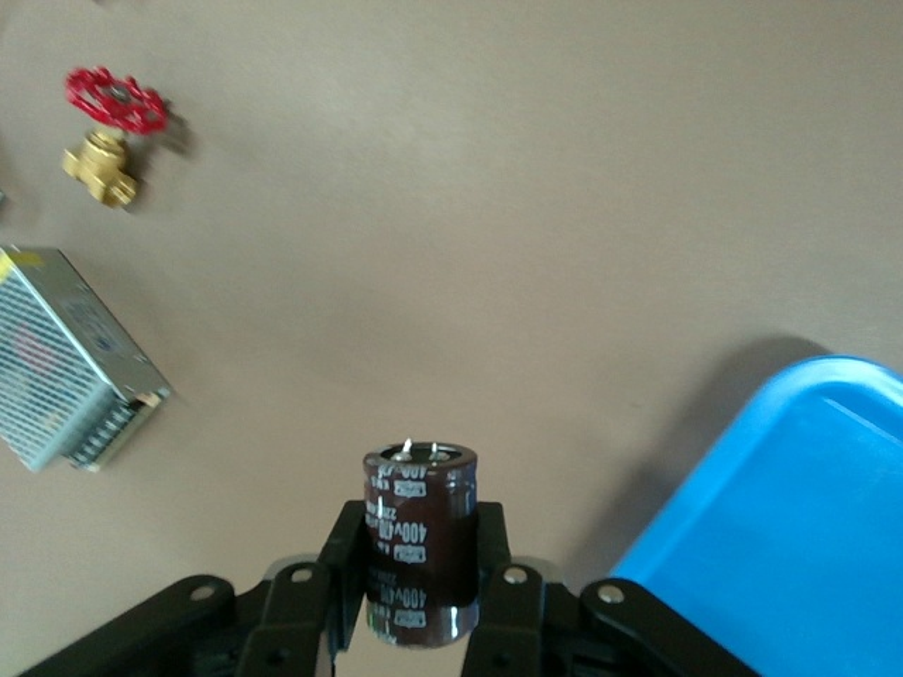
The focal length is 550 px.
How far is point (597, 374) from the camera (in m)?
0.302
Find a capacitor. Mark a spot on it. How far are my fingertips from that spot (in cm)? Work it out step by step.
Where the fingertips would meet: at (421, 551), depth ≈ 16.4 cm
Capacitor: at (421, 483), depth ≈ 12.9 cm
Forward = object depth - fingertip depth = 12.9 - 16.4 = -3.5 cm
Right of the fingertips ≈ 0.2 cm
Down from the fingertips ≈ -3.0 cm
Distance = sqrt(forward^2 + right^2 + down^2) = sqrt((-3.5)^2 + 0.2^2 + (-3.0)^2) = 4.6 cm
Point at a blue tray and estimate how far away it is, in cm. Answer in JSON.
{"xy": [776, 546], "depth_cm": 28.9}
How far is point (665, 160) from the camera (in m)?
0.277
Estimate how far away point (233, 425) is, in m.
0.364
